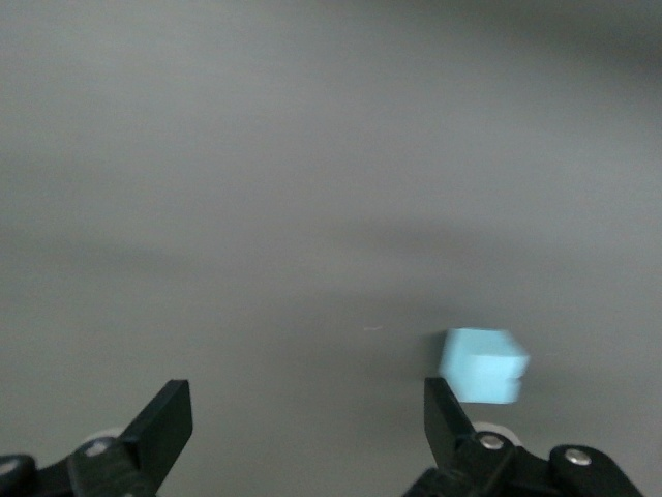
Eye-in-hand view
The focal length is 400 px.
Looking down from my wrist, is the light blue block off to my left? True or false?
False

Tell me the along-axis distance from the gripper's tips to the light blue block. No need to be exact. Tell me briefly.
27 cm in the pointing direction.

